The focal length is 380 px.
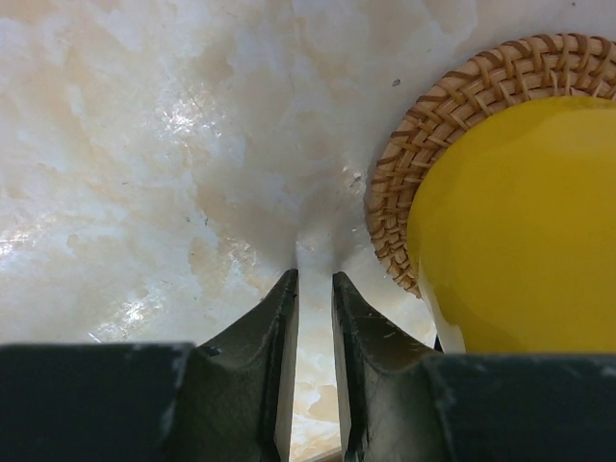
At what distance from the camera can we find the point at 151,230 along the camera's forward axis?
137mm

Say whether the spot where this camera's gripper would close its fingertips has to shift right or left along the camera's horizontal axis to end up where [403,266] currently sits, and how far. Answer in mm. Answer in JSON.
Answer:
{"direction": "right", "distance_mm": 35}

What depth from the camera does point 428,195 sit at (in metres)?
0.115

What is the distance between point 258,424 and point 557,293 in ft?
0.202

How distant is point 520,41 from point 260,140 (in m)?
0.085

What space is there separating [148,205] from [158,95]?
38 mm

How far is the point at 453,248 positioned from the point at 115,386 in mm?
83

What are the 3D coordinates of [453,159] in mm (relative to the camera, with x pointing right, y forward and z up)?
(42, 112, 22)

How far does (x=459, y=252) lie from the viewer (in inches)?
3.67

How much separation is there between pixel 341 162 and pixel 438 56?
0.044m

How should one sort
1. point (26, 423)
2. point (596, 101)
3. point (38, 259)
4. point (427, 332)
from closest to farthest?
1. point (26, 423)
2. point (596, 101)
3. point (38, 259)
4. point (427, 332)

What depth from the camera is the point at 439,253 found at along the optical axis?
0.330 feet

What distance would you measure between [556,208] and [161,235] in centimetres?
12.3

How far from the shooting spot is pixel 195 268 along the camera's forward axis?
147 millimetres

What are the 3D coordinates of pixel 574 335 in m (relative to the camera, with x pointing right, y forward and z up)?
(0.049, 0.070, -0.019)

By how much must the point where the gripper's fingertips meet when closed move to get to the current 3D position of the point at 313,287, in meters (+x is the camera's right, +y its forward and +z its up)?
(-0.001, 0.008, -0.004)

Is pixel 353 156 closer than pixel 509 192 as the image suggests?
No

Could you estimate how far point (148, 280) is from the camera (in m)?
0.148

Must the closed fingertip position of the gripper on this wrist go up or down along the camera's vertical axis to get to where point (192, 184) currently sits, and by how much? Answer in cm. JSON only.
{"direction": "up", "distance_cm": 3.5}

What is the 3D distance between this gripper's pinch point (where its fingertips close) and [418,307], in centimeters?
5.3

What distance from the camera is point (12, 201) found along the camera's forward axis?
12.6 cm

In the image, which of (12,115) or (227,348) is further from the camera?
(12,115)

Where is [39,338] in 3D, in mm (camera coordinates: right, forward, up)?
(-117, 160, -46)

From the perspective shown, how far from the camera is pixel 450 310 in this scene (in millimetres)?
93

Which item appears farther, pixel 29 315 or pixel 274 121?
pixel 29 315

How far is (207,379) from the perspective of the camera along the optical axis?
0.040 metres

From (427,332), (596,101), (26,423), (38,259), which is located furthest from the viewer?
(427,332)
